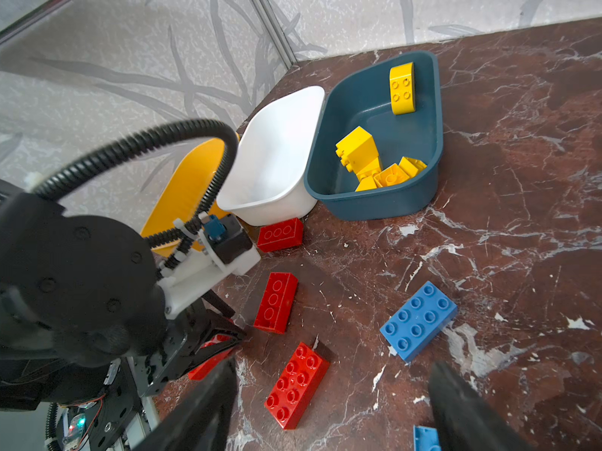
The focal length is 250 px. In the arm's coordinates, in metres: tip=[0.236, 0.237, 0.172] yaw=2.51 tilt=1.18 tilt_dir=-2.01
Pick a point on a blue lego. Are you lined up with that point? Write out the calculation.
Blue lego: at (424, 434)
Spot straight below the gripper: (411, 409)
Offset right in the image: about 0.009 m
Offset up in the image: about -0.016 m
Image right, in the arm's axes = (cos(yaw), sin(yaw)) = (cos(2.51), sin(2.51)) = (-0.807, 0.590)
Image up, in the arm's axes = (-sin(yaw), cos(yaw)) = (-0.590, -0.807)
Move = offset right * image right + offset up * image up = 0.009 * (-0.807, 0.590) + (-0.016) * (-0.590, -0.807) = (0.002, 0.018) m
Goal = tip + move = (0.236, 0.237) + (0.002, 0.018) = (0.238, 0.255) m
Distance to move = sqrt(0.002^2 + 0.018^2) = 0.018 m
Lined up (within 0.02 m)? 0.018 < 0.02, so yes
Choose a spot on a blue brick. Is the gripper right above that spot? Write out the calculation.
Blue brick: at (417, 323)
Spot straight below the gripper: (411, 409)
Offset right in the image: about 0.021 m
Offset up in the image: about 0.058 m
Image right, in the arm's axes = (cos(yaw), sin(yaw)) = (cos(2.51), sin(2.51)) = (-0.807, 0.590)
Image up, in the arm's axes = (-sin(yaw), cos(yaw)) = (-0.590, -0.807)
Move = offset right * image right + offset up * image up = 0.021 * (-0.807, 0.590) + 0.058 * (-0.590, -0.807) = (-0.051, -0.034) m
Goal = tip + move = (0.236, 0.237) + (-0.051, -0.034) = (0.185, 0.203) m
Distance to move = sqrt((-0.051)^2 + (-0.034)^2) = 0.061 m
Lined up (within 0.02 m)? 0.061 >= 0.02, so no
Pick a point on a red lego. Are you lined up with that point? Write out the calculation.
Red lego: at (291, 393)
Spot straight below the gripper: (411, 409)
Offset right in the image: about -0.104 m
Offset up in the image: about 0.015 m
Image right, in the arm's axes = (cos(yaw), sin(yaw)) = (cos(2.51), sin(2.51)) = (-0.807, 0.590)
Image up, in the arm's axes = (-sin(yaw), cos(yaw)) = (-0.590, -0.807)
Move = offset right * image right + offset up * image up = -0.104 * (-0.807, 0.590) + 0.015 * (-0.590, -0.807) = (0.075, -0.073) m
Goal = tip + move = (0.236, 0.237) + (0.075, -0.073) = (0.311, 0.164) m
Distance to move = sqrt(0.075^2 + (-0.073)^2) = 0.105 m
Lined up (within 0.02 m)? 0.105 >= 0.02, so no
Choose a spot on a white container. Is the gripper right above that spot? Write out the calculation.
White container: at (256, 180)
Spot straight below the gripper: (411, 409)
Offset right in the image: about -0.207 m
Offset up in the image: about 0.338 m
Image right, in the arm's axes = (cos(yaw), sin(yaw)) = (cos(2.51), sin(2.51)) = (-0.807, 0.590)
Image up, in the arm's axes = (-sin(yaw), cos(yaw)) = (-0.590, -0.807)
Move = offset right * image right + offset up * image up = -0.207 * (-0.807, 0.590) + 0.338 * (-0.590, -0.807) = (-0.032, -0.395) m
Goal = tip + move = (0.236, 0.237) + (-0.032, -0.395) = (0.204, -0.158) m
Distance to move = sqrt((-0.032)^2 + (-0.395)^2) = 0.396 m
Lined up (within 0.02 m)? 0.396 >= 0.02, so no
